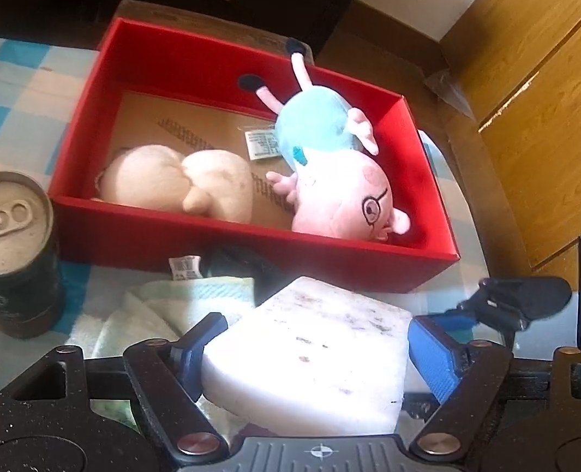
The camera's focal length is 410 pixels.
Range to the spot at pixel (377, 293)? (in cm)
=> 32.6 centimetres
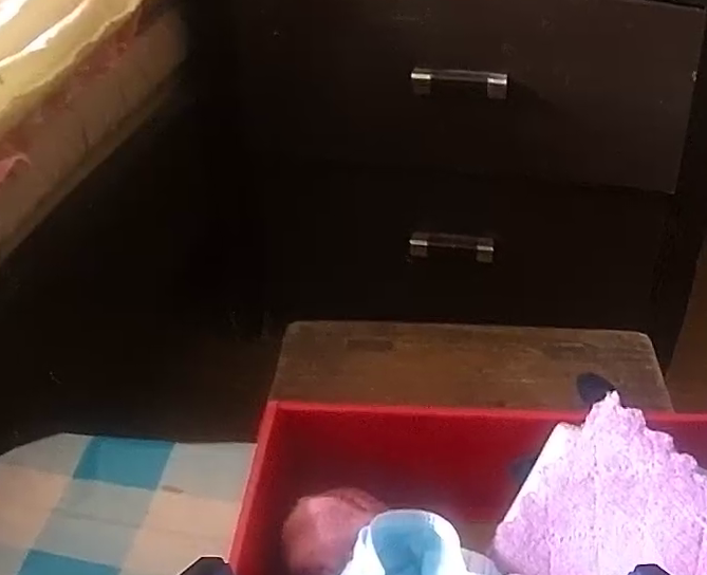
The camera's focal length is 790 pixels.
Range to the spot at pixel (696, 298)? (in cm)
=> 102.5 centimetres
